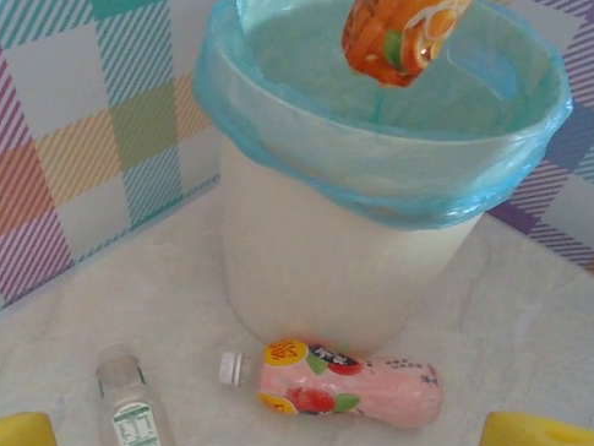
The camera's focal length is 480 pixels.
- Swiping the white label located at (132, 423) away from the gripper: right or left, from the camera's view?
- Left.
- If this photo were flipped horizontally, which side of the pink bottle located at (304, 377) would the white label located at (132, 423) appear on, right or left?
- Right.
